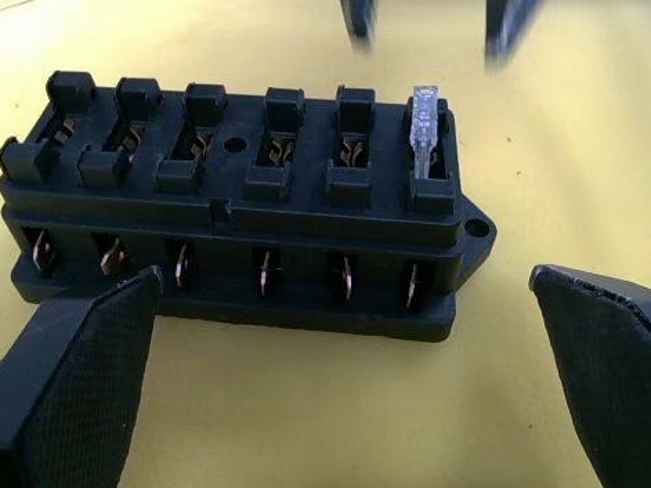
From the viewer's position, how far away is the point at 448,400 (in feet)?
0.35

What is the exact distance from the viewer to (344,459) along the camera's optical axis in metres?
0.10

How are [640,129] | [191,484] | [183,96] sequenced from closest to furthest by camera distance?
[191,484]
[183,96]
[640,129]

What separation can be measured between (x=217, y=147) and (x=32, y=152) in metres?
0.04

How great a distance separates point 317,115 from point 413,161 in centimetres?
2.5

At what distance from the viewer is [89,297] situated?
0.256ft

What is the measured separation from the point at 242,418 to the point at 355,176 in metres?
0.05

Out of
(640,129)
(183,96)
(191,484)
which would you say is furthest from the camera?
(640,129)

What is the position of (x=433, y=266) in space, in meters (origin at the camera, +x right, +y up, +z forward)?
(0.021, -0.004, 0.107)

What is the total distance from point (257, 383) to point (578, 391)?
58mm

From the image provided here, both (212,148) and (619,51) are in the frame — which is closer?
(212,148)

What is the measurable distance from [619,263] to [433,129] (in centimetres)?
5.6

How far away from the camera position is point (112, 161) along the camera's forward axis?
0.10 meters

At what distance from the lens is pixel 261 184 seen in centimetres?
10.1

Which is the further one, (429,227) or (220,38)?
(220,38)

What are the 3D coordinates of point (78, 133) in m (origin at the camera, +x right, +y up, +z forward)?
(-0.053, 0.023, 0.113)

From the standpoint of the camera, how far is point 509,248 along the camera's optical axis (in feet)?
0.43

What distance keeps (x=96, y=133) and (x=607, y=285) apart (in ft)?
0.33

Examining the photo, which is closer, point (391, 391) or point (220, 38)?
point (391, 391)

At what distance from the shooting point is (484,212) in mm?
137

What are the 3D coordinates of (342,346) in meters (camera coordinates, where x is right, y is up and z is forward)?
(0.003, -0.021, 0.115)

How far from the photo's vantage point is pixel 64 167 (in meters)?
0.11

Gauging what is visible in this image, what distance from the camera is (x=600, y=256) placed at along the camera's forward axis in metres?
0.13
